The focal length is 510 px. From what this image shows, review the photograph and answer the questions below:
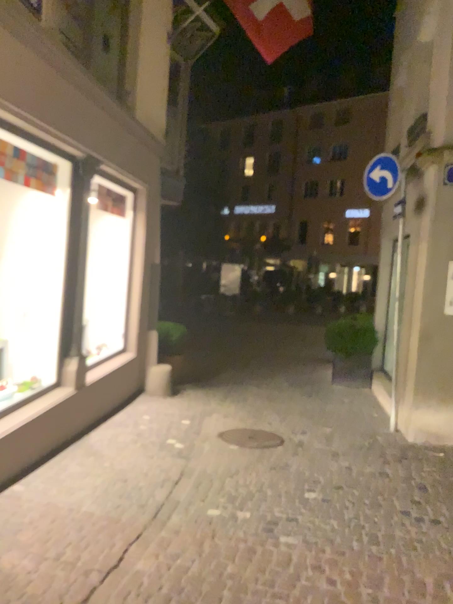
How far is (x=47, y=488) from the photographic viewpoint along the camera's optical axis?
150 inches

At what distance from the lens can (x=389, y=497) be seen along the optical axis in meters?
4.02

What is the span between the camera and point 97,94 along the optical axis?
4.99 meters

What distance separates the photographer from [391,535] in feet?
11.3

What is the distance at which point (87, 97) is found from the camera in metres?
4.72

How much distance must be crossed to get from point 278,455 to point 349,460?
662 millimetres

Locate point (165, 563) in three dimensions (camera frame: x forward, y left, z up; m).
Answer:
(2.94, 0.35, -1.55)

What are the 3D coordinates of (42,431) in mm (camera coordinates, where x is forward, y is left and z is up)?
(4395, 1576, -1174)

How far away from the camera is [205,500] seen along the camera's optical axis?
383 cm

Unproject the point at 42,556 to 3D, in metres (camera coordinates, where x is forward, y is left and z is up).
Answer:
(2.89, 1.04, -1.48)

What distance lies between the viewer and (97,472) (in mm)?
4250

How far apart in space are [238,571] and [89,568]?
2.73ft

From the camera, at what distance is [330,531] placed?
3.44 m

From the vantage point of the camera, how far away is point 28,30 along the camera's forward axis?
11.4ft
